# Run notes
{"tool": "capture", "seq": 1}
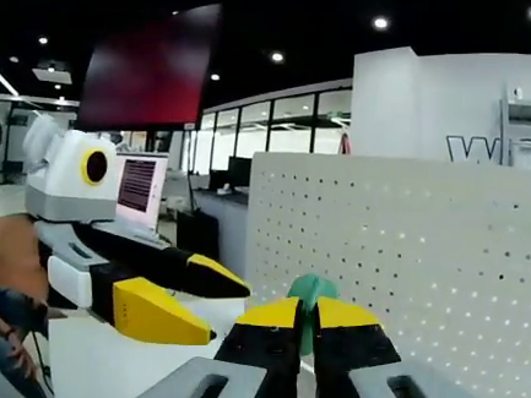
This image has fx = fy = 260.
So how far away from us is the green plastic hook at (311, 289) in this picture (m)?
0.122
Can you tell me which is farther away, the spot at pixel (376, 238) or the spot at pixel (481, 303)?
spot at pixel (376, 238)
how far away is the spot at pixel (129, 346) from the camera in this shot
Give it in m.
0.386
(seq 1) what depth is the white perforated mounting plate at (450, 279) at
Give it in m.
0.223
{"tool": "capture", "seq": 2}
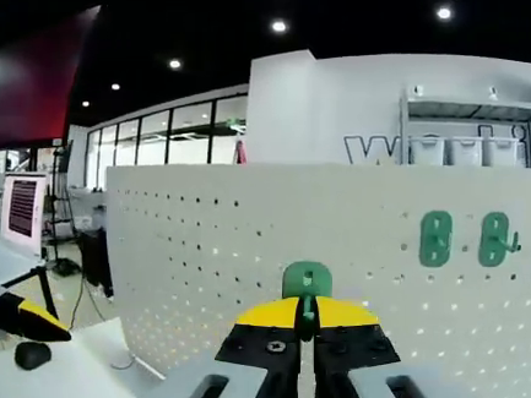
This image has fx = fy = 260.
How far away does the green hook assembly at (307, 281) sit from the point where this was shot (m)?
0.128
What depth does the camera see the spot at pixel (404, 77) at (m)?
2.210
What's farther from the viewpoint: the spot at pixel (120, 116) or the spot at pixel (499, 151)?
spot at pixel (120, 116)
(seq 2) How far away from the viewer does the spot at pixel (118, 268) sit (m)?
0.385
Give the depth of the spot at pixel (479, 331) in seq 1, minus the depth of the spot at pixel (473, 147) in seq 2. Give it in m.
-1.301
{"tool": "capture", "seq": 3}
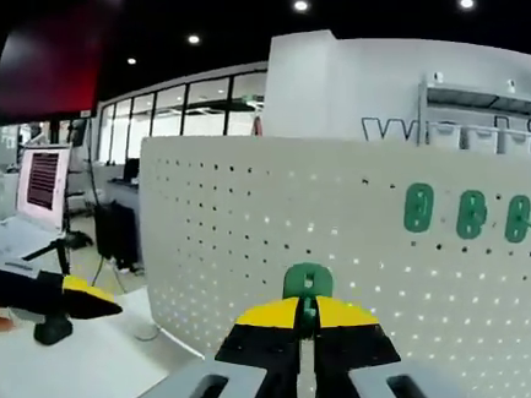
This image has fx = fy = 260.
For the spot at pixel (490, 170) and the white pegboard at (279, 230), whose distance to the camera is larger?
white pegboard at (279, 230)
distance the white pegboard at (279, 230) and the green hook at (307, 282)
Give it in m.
0.150
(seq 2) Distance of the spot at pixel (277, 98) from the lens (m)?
2.647
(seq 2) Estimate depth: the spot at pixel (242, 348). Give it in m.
0.070
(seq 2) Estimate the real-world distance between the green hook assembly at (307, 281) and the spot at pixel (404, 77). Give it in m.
2.831
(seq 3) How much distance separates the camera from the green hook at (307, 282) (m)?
0.129
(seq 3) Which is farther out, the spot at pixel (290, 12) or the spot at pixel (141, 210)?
spot at pixel (290, 12)
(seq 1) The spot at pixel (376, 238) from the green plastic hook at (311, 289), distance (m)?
0.208
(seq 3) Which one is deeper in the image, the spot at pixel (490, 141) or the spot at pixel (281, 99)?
spot at pixel (281, 99)
